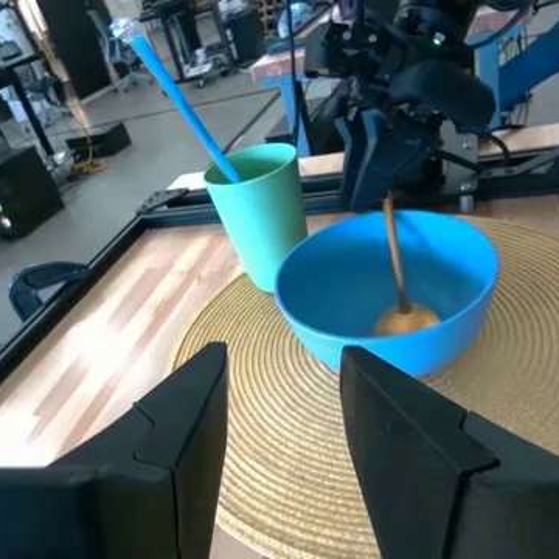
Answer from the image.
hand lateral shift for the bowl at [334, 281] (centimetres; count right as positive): +6.0
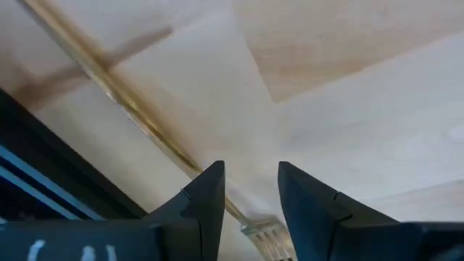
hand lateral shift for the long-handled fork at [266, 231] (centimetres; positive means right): +1.6
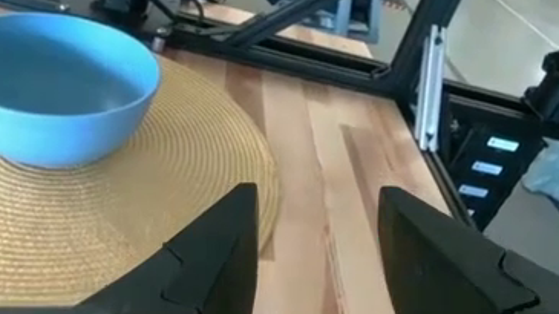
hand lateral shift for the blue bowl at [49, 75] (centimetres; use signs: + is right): -20.6
